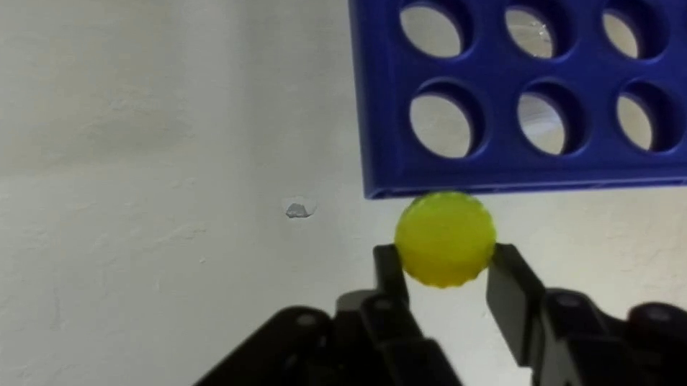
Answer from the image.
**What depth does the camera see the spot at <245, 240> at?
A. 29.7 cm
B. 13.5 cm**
A

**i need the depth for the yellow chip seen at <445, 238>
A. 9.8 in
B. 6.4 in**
B

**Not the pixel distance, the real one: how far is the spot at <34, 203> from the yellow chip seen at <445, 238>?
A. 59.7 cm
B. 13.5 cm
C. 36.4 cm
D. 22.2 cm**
D

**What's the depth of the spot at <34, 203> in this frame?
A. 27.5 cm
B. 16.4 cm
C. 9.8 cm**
A

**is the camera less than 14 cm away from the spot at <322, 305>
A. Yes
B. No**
B

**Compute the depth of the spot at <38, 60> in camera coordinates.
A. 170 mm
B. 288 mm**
B

